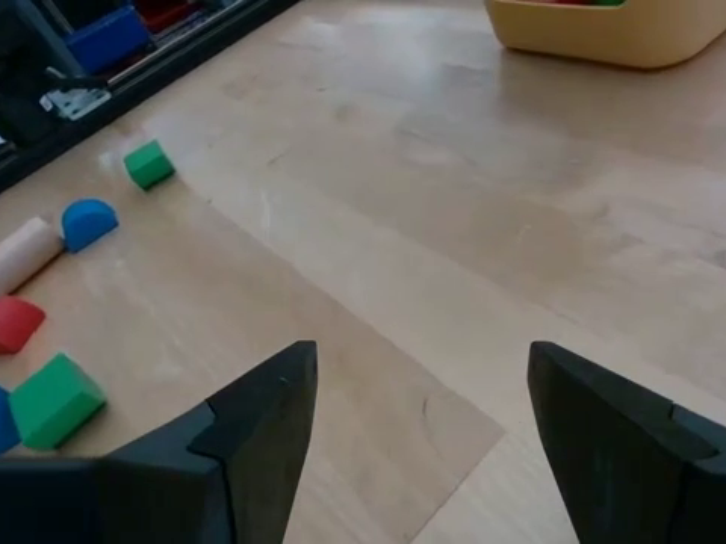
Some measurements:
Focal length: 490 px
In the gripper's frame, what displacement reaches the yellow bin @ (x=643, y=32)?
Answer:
Right 12.3 cm, then up 8.3 cm, then forward 17.7 cm.
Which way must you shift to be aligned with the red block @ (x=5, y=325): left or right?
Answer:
Left.
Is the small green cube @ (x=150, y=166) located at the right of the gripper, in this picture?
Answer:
No.
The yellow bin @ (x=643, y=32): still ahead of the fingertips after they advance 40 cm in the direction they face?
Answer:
No.
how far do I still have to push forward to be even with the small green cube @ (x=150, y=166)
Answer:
About 28.2 cm.
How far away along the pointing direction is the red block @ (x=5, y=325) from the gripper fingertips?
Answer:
About 16.2 cm.
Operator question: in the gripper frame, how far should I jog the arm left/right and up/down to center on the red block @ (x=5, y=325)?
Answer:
Left 22.9 cm, then down 7.4 cm.
